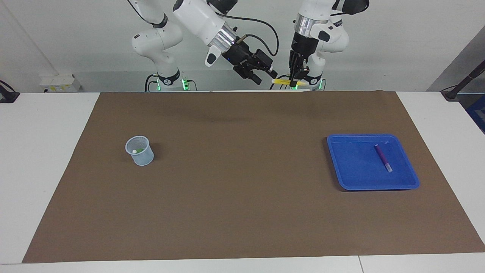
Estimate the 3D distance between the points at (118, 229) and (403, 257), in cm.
99.7
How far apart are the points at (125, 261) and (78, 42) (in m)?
1.576
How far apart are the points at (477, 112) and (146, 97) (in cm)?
276.9
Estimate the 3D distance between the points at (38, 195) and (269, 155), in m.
0.921
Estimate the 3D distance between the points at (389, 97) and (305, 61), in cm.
80.6
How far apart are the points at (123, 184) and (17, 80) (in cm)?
174.8
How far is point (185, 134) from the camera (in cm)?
107.6
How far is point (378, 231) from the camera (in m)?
0.841
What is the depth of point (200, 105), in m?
1.183
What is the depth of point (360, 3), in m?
0.624
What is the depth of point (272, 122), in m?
1.131
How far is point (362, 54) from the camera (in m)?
1.844
